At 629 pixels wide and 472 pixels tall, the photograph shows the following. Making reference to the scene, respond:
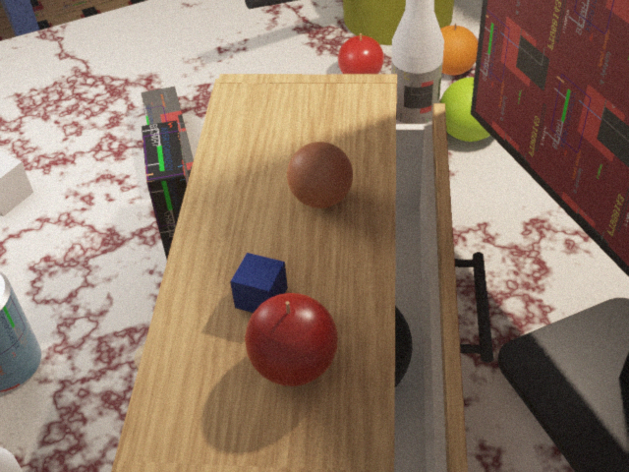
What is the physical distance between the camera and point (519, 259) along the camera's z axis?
2.947 ft

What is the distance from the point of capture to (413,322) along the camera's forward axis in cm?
82.1

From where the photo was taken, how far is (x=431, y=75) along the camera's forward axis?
95.9 cm

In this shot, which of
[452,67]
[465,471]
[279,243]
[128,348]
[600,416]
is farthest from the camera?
[452,67]

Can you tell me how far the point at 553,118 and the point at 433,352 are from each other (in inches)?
9.14

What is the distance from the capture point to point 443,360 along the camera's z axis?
25.07 inches

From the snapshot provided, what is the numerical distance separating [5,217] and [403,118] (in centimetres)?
49.2

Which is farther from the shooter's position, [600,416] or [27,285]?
[27,285]

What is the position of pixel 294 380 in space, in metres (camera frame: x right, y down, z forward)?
(-0.014, 0.098, 0.562)

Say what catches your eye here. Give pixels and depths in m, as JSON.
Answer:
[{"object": "block", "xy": [257, 281], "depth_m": 0.620}]

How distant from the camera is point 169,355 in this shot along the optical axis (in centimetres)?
61.6

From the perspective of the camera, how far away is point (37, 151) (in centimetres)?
106.7

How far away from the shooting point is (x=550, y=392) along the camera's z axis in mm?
767

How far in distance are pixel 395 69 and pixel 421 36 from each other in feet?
0.18

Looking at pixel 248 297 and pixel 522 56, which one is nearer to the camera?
pixel 248 297

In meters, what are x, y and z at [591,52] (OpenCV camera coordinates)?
(0.215, -0.142, 0.640)

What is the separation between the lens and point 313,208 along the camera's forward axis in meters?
0.72

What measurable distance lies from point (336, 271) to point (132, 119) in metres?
0.55
